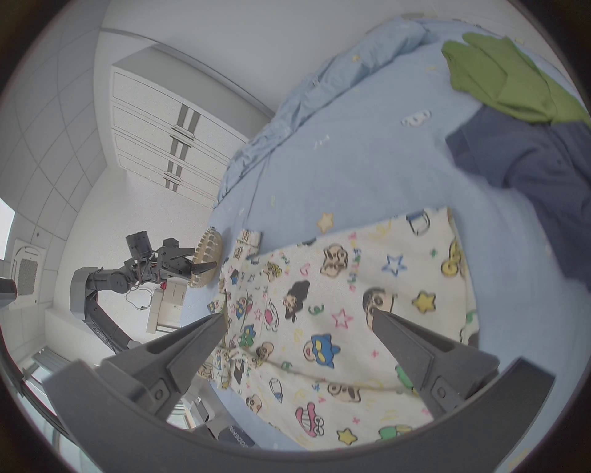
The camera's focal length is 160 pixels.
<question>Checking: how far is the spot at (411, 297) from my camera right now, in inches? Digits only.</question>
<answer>5.1</answer>
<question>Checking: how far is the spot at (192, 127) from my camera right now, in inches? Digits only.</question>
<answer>41.5</answer>
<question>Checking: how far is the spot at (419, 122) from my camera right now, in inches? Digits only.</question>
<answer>7.0</answer>
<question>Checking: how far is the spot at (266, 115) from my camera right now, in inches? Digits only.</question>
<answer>54.1</answer>
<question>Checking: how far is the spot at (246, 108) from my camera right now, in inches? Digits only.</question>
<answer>47.9</answer>
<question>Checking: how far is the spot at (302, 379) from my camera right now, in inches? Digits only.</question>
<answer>6.4</answer>
